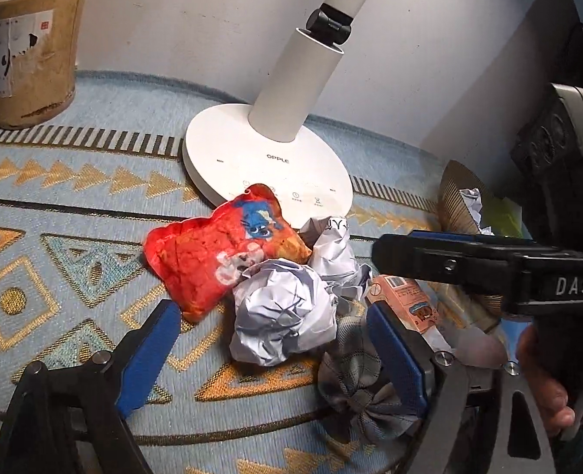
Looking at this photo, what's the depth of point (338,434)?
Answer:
It's about 12.7 cm away.
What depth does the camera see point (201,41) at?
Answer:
That's 19.9 cm.
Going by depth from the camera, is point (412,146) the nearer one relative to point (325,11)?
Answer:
No.
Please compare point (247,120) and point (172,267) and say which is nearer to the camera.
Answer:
That would be point (172,267).
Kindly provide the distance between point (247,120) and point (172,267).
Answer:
Close to 16.3 cm.
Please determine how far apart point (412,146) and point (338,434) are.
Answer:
Estimated: 40.5 cm.
